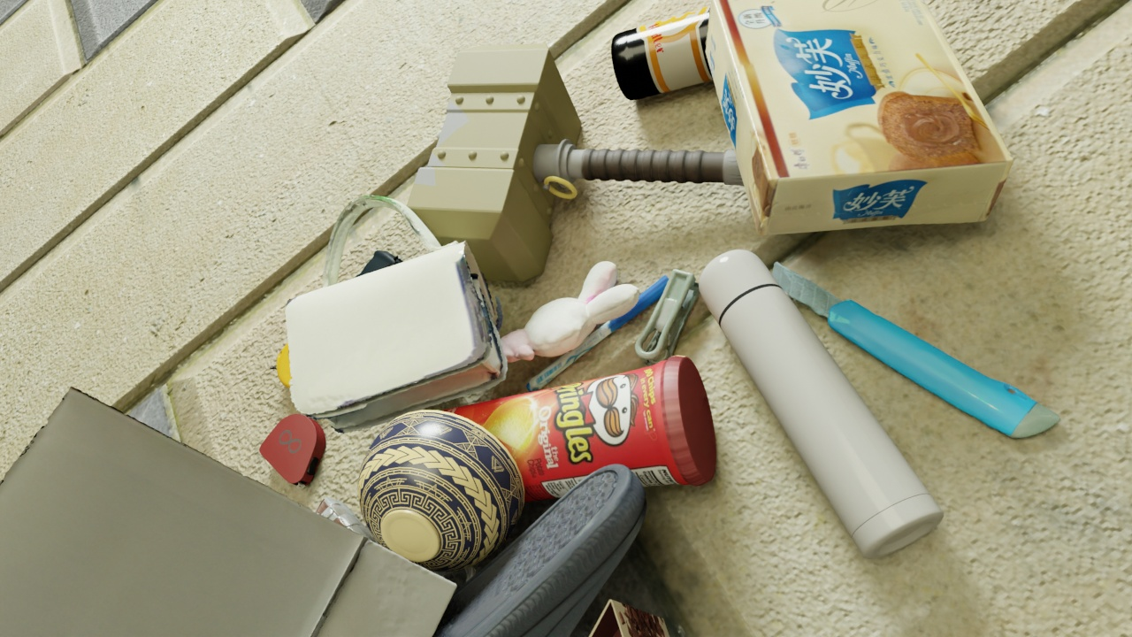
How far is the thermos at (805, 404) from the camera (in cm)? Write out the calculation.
Opposite edges: (710, 260), (910, 544)
Real size across the line of sight ≈ 22.8 cm
Apparent size = √((910 - 710)² + (544 - 260)²) = 347 px
Focal length ≈ 810 px
Depth = focal length × real size / apparent size = 810 × 22.8 / 347 = 53.2 cm
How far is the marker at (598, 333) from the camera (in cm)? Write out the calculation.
Opposite edges: (528, 391), (667, 283)
Real size across the line of sight ≈ 13.9 cm
Apparent size = √((667 - 528)² + (391 - 283)²) = 176 px
Depth = focal length × real size / apparent size = 810 × 13.9 / 176 = 64.0 cm
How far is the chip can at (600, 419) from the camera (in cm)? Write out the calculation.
Opposite edges: (456, 414), (690, 360)
Real size across the line of sight ≈ 17.1 cm
Apparent size = √((690 - 456)² + (414 - 360)²) = 240 px
Depth = focal length × real size / apparent size = 810 × 17.1 / 240 = 57.7 cm
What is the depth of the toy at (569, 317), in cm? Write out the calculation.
Opposite edges: (505, 357), (617, 271)
Real size across the line of sight ≈ 11.0 cm
Apparent size = √((617 - 505)² + (357 - 271)²) = 141 px
Depth = focal length × real size / apparent size = 810 × 11.0 / 141 = 63.2 cm
